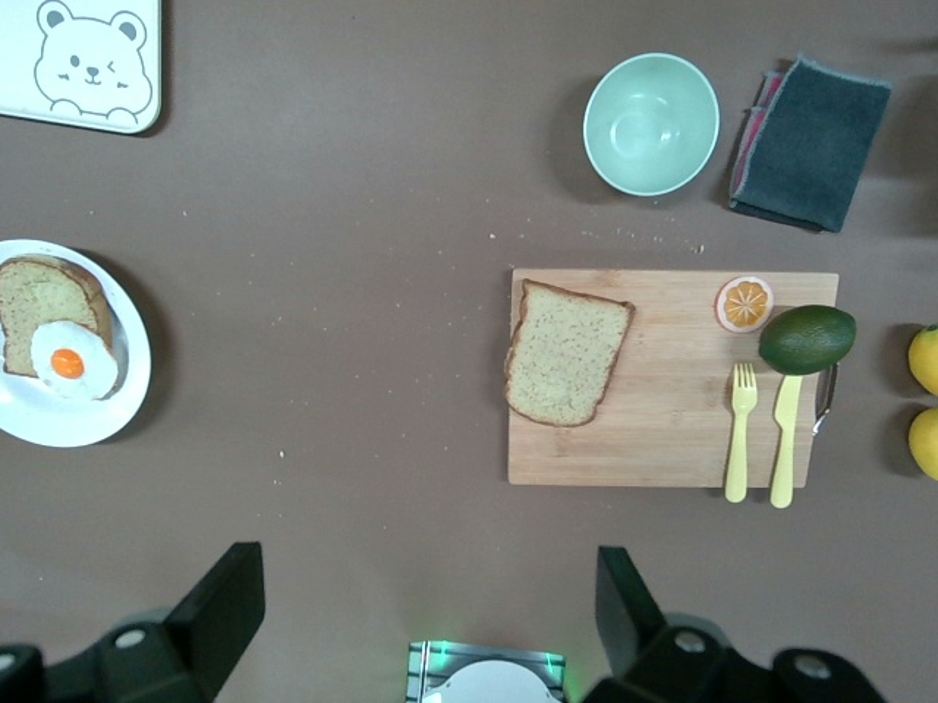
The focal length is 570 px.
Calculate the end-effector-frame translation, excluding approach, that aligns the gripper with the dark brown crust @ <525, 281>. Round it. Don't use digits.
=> Seven centimetres right, then eight centimetres up
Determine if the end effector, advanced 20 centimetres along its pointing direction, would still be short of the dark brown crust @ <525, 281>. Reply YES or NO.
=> YES
